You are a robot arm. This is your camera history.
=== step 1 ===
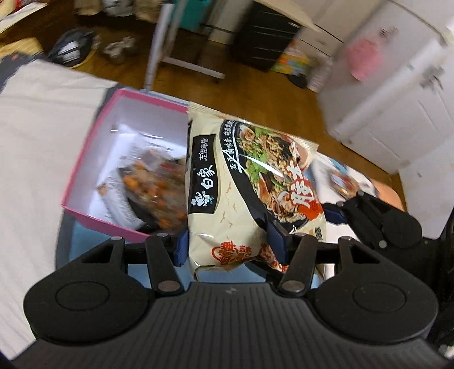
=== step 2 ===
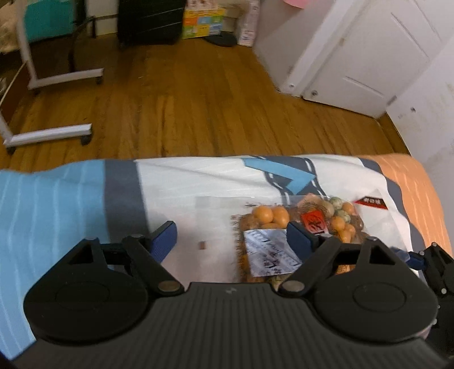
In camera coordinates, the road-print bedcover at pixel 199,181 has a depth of 18.1 centimetres.
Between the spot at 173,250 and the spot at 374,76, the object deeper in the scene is the spot at 374,76.
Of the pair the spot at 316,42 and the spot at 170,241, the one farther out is the spot at 316,42.
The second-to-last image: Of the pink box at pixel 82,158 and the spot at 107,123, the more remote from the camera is the spot at 107,123.
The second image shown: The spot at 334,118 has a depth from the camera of 112.5 centimetres.
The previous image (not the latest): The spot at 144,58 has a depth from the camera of 105.4 centimetres.
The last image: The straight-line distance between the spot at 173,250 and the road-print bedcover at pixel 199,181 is 6.4 centimetres.
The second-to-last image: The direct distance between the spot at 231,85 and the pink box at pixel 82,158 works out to 117.1 centimetres.
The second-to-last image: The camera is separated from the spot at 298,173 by 18.7 centimetres.
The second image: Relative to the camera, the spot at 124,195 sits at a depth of 15.0 centimetres.
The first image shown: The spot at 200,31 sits 115.1 centimetres from the camera.
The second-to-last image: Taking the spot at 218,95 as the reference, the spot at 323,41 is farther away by 18.9 centimetres.
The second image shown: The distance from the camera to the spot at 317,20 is 69.6 centimetres.
